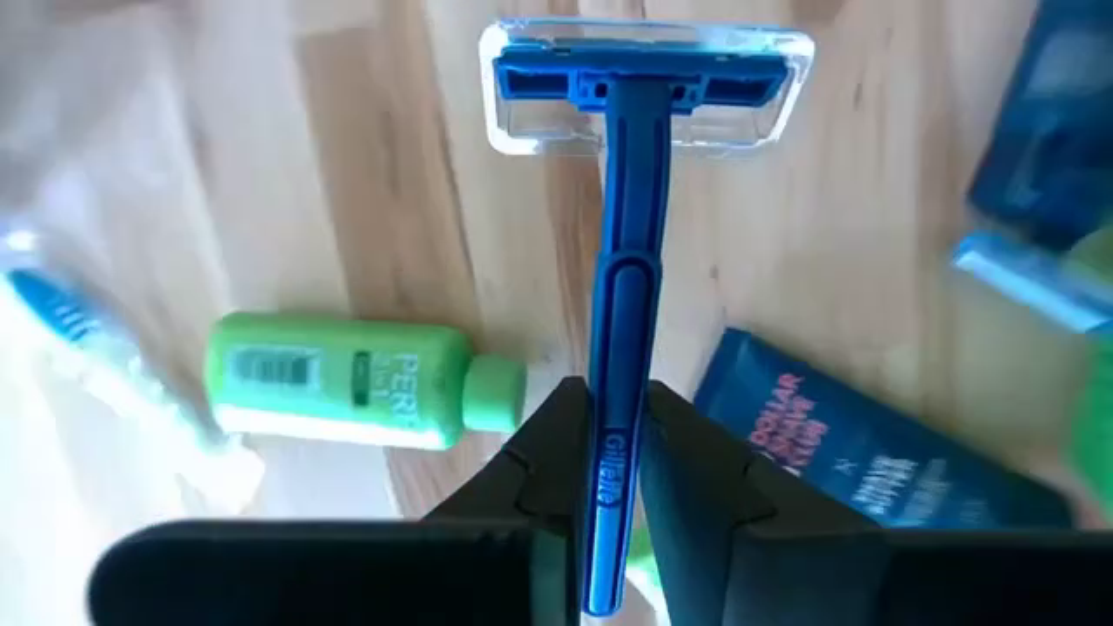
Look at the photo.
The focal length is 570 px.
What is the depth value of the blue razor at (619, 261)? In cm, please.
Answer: about 8.5 cm
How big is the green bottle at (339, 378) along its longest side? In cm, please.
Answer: about 10.0 cm
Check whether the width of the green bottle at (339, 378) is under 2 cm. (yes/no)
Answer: no
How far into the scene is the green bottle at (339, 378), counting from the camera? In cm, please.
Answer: about 16.7 cm
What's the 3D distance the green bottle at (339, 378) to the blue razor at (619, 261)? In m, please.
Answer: about 0.114 m
